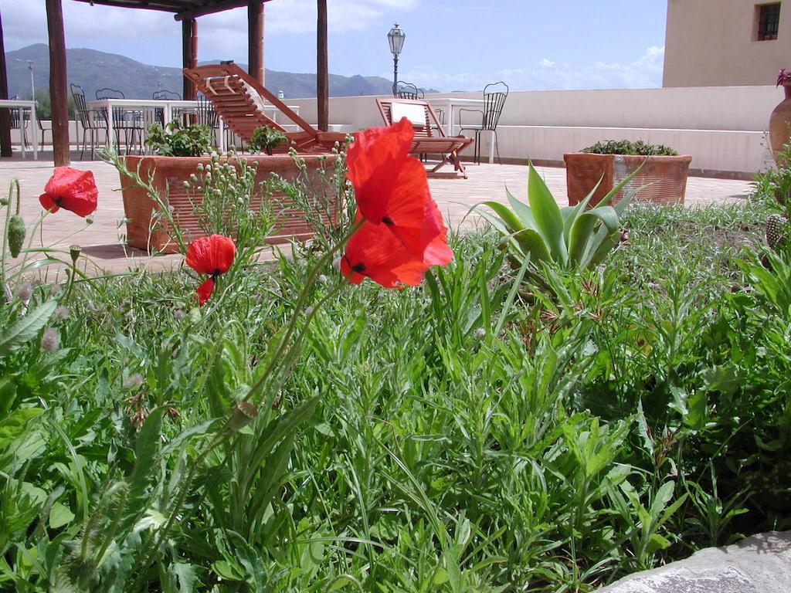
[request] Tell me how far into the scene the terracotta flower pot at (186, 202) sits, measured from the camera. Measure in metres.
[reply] 4.61 meters.
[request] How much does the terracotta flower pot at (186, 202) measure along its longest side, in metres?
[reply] 0.85 meters.
